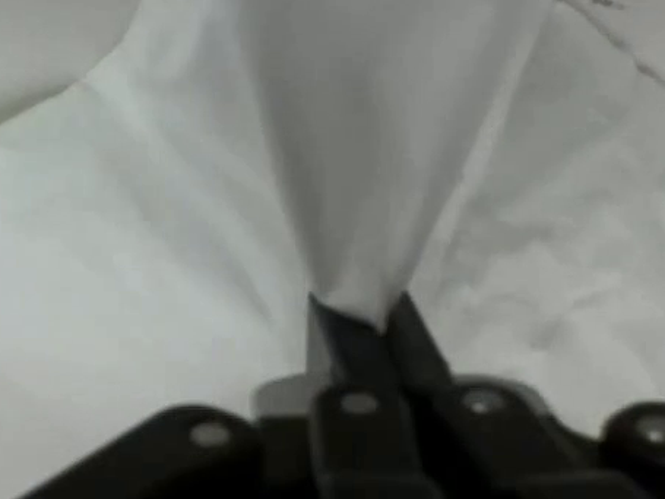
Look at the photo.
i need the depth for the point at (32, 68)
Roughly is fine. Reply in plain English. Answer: Looks like 0.18 m.
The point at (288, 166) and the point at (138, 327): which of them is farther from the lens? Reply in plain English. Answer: The point at (138, 327) is further.
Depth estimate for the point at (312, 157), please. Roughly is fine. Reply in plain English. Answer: Around 0.16 m.
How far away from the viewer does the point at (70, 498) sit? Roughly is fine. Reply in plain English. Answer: 0.11 m from the camera.
